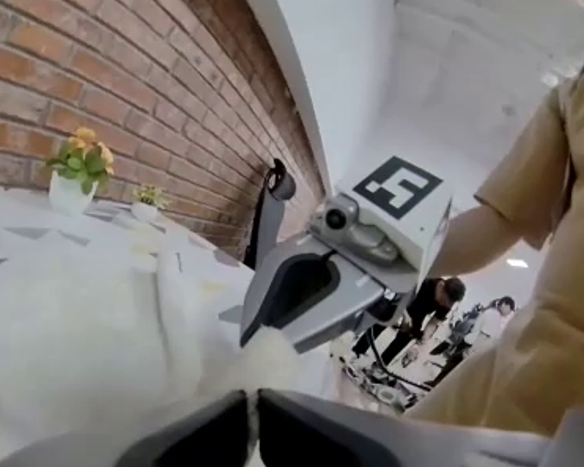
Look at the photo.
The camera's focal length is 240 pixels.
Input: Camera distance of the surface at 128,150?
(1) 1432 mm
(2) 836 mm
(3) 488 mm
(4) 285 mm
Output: (3)
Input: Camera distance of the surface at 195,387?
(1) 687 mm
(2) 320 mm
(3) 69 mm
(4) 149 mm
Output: (4)
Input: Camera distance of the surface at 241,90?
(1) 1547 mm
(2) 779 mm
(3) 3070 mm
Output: (2)
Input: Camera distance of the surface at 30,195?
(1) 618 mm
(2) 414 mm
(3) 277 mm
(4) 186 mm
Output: (3)
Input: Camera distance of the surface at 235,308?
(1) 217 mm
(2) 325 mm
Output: (2)
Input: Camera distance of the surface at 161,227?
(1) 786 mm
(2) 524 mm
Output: (2)
